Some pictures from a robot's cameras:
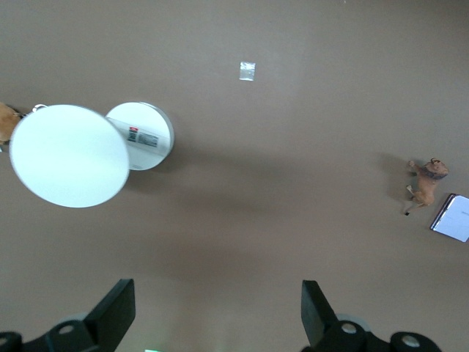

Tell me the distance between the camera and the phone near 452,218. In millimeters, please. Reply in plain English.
Its depth is about 574 mm.
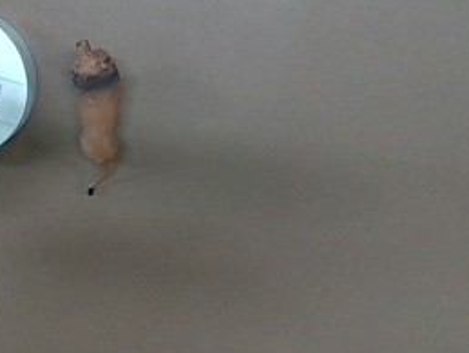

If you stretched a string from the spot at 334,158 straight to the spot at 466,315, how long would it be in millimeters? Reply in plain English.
Roughly 182 mm.
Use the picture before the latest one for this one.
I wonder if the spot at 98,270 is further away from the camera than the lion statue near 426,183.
Yes.
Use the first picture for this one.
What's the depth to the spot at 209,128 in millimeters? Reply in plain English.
Approximately 519 mm.
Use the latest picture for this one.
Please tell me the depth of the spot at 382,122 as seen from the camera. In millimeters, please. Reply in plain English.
Somewhere near 583 mm.
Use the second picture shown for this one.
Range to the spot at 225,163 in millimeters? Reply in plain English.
About 579 mm from the camera.
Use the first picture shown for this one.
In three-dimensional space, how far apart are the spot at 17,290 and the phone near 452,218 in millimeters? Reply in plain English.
921 mm
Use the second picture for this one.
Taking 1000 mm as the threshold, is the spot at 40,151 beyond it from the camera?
No.
